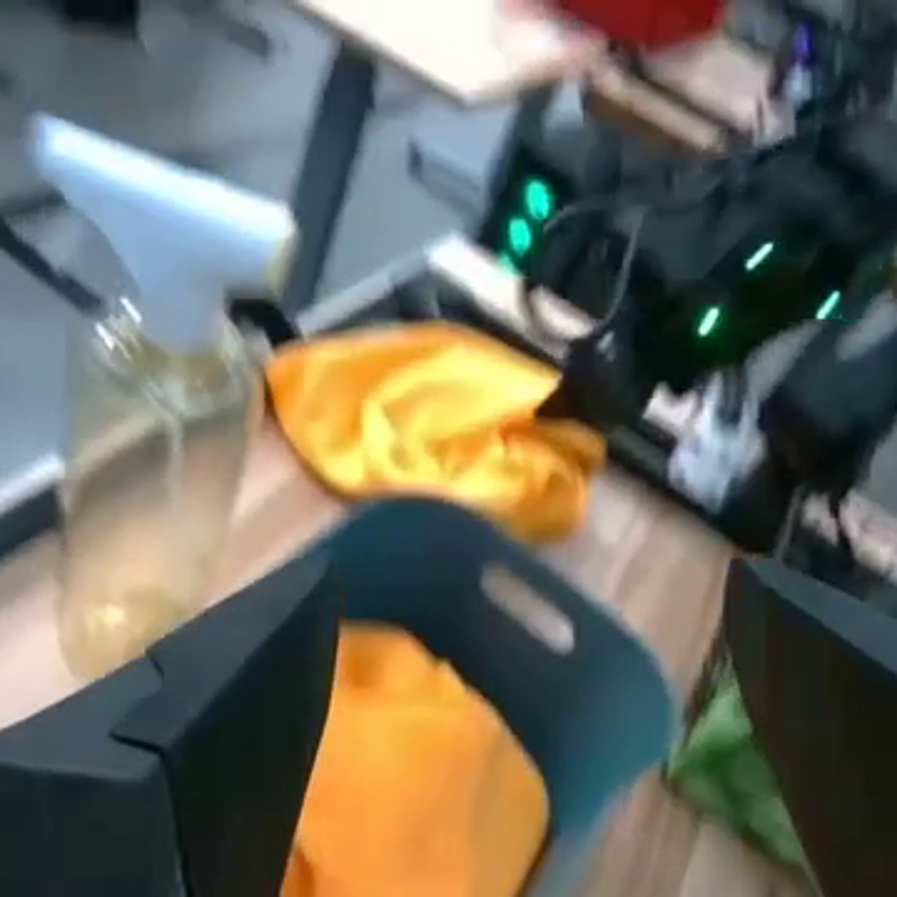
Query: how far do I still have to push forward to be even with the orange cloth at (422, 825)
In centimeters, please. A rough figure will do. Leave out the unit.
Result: 18
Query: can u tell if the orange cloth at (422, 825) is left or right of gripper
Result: left
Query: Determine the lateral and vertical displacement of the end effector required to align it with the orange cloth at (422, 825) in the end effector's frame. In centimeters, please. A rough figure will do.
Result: 3 to the left, 22 down
